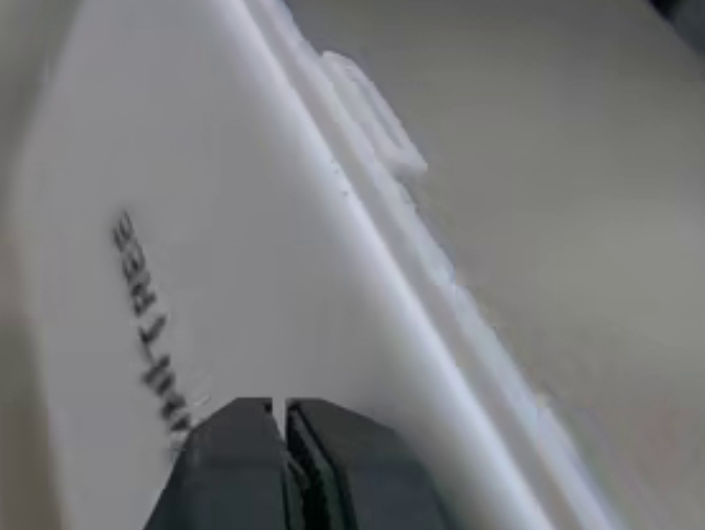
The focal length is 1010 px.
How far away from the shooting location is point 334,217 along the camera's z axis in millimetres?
117

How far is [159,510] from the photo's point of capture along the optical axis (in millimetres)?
74

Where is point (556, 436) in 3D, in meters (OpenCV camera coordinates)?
(0.019, 0.017, 0.098)

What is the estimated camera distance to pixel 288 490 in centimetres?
7.6

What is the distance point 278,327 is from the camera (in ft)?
0.39

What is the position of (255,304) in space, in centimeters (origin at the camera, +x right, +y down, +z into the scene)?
(-1.2, 0.5, 12.3)

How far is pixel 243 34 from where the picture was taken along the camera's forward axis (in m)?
0.14

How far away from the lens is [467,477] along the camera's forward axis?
91 mm

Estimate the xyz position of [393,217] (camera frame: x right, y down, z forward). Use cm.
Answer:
(0.4, -0.5, 11.8)

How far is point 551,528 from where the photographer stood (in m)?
0.09

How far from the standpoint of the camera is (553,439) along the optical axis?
0.10 m

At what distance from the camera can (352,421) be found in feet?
0.30
